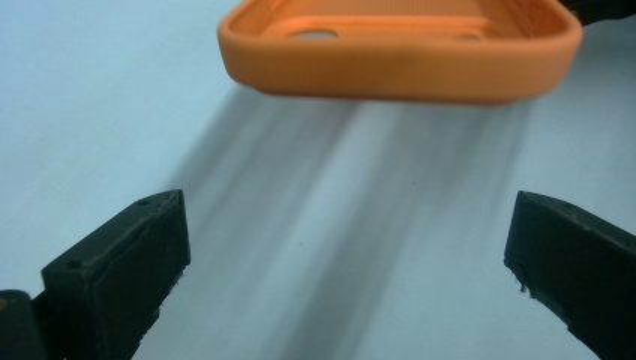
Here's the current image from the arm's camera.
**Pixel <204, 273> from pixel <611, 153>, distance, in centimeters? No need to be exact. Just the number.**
25

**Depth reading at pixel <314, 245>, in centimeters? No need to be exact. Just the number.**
17

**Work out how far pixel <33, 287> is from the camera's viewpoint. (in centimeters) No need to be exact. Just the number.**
16

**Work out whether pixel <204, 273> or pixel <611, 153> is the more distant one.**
pixel <611, 153>

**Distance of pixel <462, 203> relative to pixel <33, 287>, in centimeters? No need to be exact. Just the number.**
23

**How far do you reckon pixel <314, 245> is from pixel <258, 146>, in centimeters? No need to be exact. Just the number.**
7

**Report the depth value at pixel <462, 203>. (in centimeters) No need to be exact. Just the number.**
18

